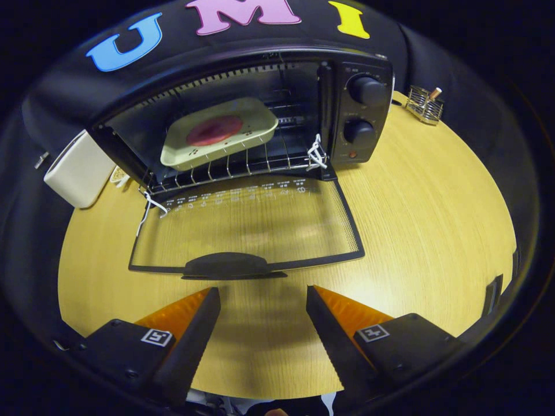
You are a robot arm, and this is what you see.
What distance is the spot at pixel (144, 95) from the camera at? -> approximately 11.7 centimeters
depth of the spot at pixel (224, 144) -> approximately 20.5 centimeters
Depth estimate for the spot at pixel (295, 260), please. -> approximately 19.8 centimeters
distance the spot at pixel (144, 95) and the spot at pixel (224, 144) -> approximately 11.7 centimeters
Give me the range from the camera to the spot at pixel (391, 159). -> approximately 27.2 centimeters
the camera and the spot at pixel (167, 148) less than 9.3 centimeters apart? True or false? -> false
